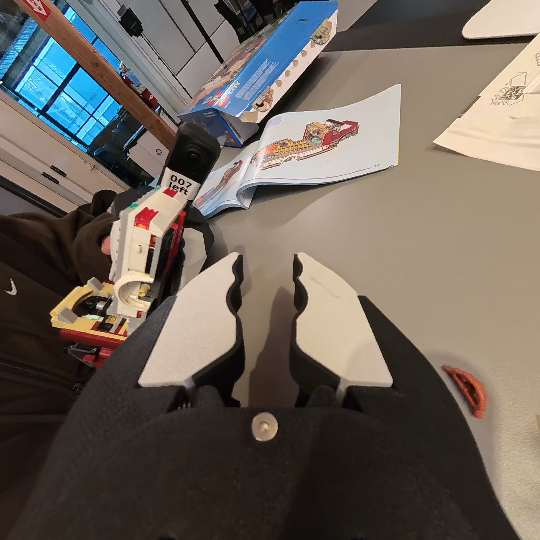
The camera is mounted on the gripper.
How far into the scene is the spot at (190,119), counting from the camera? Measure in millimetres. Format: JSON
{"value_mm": 493}
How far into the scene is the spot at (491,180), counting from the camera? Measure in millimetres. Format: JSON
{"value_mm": 144}
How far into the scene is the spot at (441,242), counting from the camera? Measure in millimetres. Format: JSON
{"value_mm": 143}
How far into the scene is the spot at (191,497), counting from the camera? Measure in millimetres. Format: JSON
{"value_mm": 40}
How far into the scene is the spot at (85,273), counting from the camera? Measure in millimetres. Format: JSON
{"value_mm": 348}
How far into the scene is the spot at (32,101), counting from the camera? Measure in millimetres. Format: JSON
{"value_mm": 3520}
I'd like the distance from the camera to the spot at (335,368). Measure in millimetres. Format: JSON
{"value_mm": 66}
